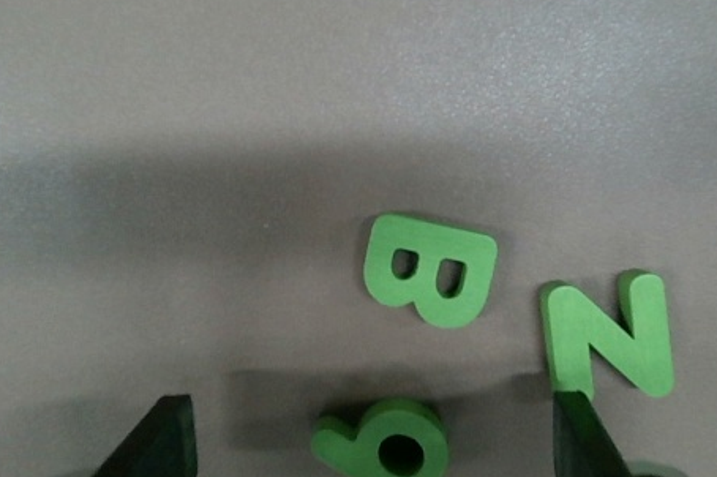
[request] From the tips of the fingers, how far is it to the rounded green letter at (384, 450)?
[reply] 12 mm
